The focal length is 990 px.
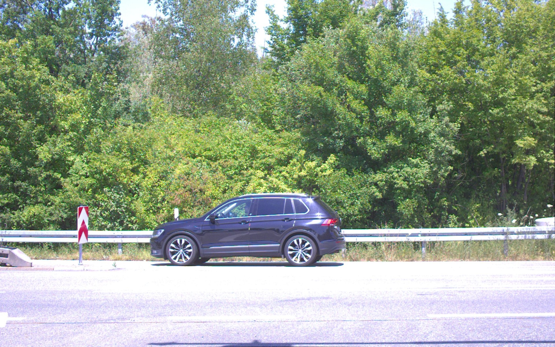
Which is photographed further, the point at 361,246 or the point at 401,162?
the point at 401,162

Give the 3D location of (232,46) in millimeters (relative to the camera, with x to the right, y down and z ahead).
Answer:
(-1582, -4538, 36524)

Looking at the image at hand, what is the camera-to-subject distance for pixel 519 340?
9326mm

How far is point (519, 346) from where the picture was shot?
8.92 meters

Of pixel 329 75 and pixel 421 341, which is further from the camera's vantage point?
pixel 329 75

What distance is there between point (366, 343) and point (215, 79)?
29879mm

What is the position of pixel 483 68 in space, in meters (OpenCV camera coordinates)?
(5.91, -2.85, 28.10)

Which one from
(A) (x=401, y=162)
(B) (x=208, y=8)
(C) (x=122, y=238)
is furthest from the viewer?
(B) (x=208, y=8)

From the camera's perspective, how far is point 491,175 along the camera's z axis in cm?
2953

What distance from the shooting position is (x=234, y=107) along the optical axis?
124ft

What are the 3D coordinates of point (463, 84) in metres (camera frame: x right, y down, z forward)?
(5.03, -2.27, 26.45)

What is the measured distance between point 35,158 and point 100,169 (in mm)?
1929

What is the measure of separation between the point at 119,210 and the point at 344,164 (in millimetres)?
6539

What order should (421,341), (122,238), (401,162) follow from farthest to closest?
1. (401,162)
2. (122,238)
3. (421,341)

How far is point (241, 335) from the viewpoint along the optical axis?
379 inches

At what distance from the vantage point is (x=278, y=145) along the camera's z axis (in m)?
29.3

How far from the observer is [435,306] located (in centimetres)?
1252

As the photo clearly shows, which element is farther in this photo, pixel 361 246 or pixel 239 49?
pixel 239 49

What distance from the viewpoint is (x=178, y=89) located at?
4036 centimetres

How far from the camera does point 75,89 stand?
3242cm

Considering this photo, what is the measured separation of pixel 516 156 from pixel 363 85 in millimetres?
7677

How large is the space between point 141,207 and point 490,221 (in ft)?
32.5

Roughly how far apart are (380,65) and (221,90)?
1411cm
